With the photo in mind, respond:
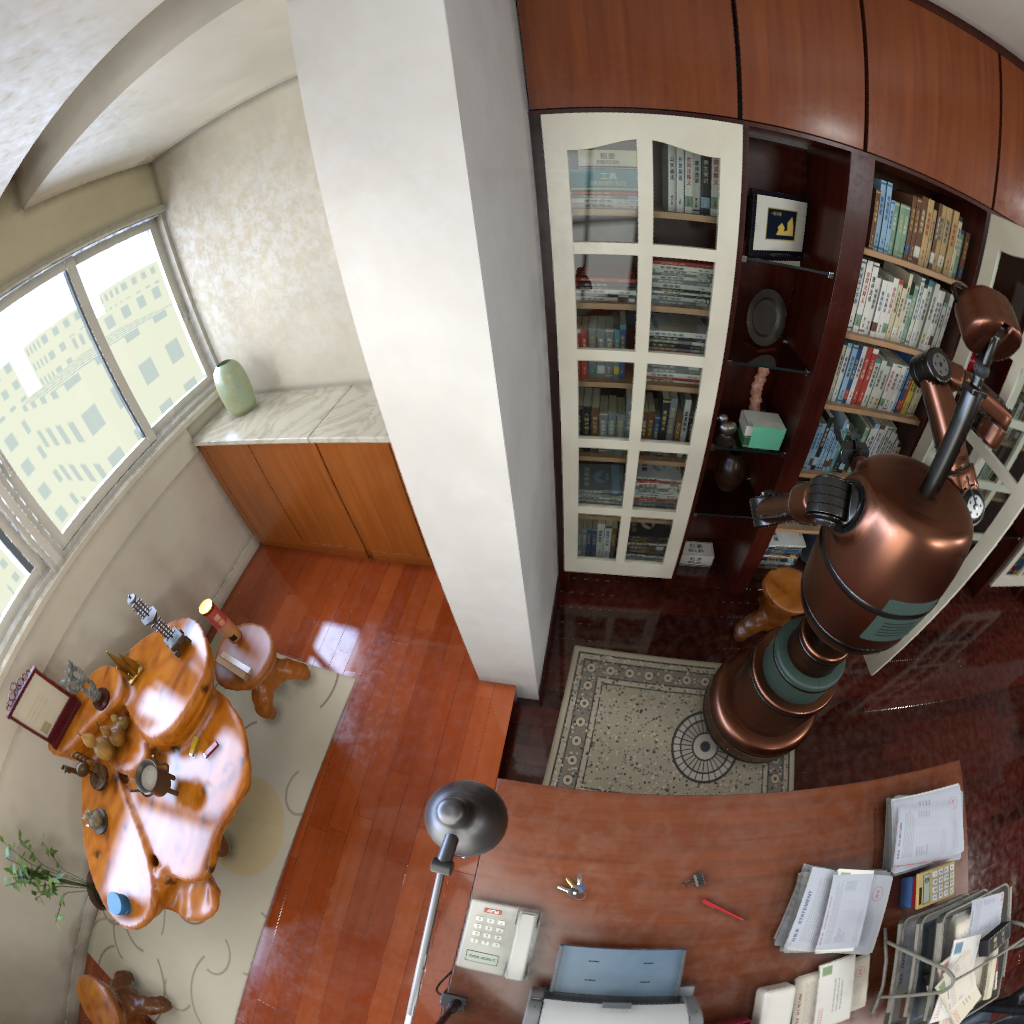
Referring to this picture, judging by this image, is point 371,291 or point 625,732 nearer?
point 371,291

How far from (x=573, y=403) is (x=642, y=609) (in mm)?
1165

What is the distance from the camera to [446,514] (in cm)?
103.6

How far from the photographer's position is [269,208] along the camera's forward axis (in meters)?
1.351

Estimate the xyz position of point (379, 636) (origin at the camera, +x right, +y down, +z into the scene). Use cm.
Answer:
(-63.1, 59.3, 196.4)

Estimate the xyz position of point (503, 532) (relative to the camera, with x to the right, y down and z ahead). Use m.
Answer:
(-0.020, 0.049, 1.044)

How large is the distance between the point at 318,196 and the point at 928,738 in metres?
3.735

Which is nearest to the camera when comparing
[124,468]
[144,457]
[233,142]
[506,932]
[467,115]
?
[467,115]

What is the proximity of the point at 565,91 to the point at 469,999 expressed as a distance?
221.9cm

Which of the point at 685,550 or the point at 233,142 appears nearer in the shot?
the point at 233,142

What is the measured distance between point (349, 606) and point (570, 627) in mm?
1121

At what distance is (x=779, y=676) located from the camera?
3.976 ft

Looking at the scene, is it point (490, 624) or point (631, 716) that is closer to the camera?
point (490, 624)

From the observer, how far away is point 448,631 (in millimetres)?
1957

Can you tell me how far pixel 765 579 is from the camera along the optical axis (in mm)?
1707

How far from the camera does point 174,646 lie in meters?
1.226

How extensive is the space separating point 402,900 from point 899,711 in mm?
2396

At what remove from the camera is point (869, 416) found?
1313 mm

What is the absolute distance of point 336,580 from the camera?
7.311 feet

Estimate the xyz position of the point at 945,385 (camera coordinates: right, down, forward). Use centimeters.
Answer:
(112.1, -32.7, 69.8)

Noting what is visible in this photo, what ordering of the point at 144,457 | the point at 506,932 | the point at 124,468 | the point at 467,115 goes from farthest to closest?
the point at 144,457, the point at 124,468, the point at 506,932, the point at 467,115

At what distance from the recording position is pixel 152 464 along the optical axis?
1.620 meters

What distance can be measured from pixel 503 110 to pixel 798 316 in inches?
48.31
